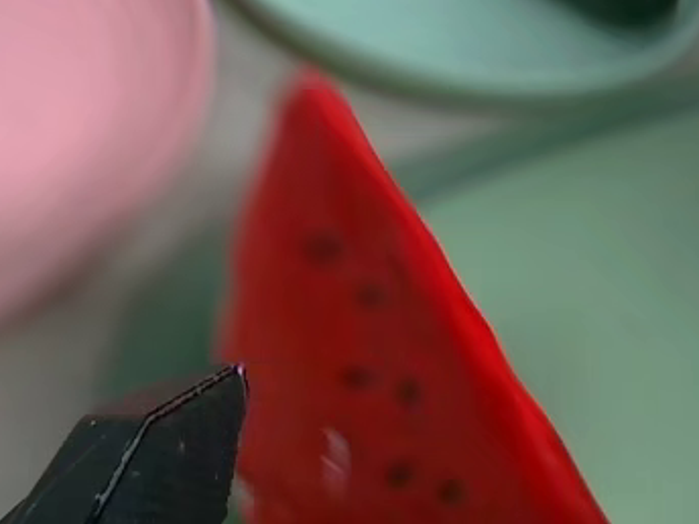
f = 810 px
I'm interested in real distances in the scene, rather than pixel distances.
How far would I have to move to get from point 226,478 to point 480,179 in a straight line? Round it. Just about 15 cm.
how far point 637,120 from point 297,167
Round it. Close to 16 cm.
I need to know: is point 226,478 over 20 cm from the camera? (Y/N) N
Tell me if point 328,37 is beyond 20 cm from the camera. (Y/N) Y
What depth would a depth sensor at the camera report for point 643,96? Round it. Approximately 26 cm.
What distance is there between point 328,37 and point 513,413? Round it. Straight line: 16 cm.
